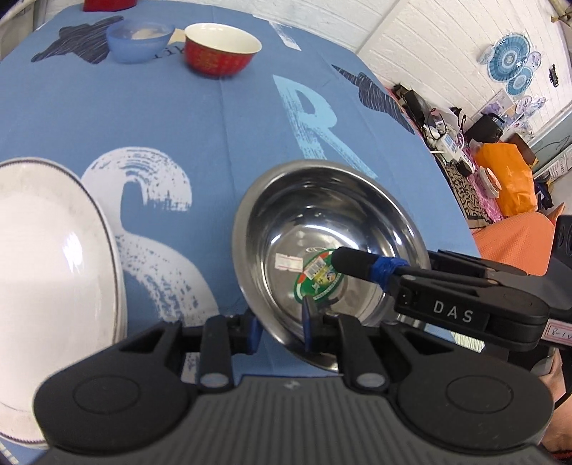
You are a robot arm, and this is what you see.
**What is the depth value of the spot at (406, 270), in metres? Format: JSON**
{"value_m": 0.141}

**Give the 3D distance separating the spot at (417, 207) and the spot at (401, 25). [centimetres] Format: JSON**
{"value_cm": 71.0}

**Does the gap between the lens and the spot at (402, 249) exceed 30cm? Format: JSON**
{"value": false}

